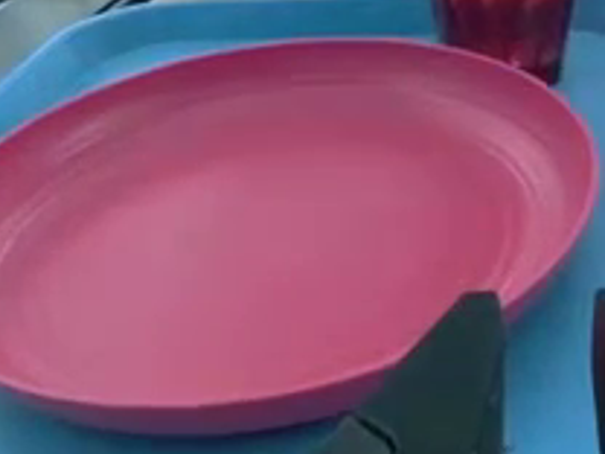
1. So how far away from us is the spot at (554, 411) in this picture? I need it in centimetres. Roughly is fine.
29 centimetres
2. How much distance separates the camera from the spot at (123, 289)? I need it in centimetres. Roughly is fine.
37 centimetres
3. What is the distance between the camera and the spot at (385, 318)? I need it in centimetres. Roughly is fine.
33 centimetres
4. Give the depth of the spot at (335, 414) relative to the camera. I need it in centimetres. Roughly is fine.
30 centimetres
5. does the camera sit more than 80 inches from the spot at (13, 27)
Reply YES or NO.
YES
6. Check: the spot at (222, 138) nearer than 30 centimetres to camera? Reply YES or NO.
NO
